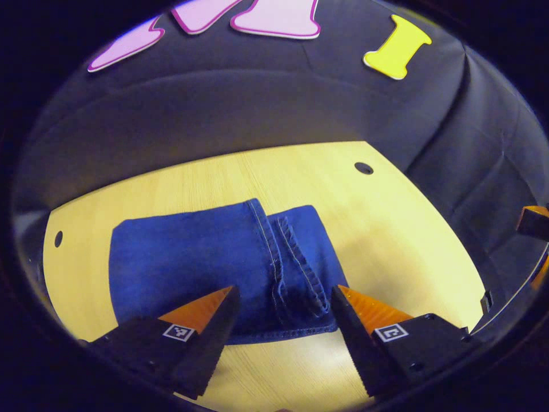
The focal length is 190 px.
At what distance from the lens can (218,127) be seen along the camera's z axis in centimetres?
25.6

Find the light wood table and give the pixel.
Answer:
(396, 229)

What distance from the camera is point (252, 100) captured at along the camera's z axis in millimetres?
226

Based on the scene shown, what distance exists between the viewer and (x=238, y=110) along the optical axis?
237 millimetres

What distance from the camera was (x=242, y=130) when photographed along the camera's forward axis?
28.2 cm

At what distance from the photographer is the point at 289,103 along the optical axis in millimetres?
254

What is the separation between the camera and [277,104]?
250mm

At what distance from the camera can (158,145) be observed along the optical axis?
0.233 m

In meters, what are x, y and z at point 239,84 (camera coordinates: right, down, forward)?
(-0.050, -0.184, 0.192)

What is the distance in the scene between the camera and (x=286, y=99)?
9.56 inches
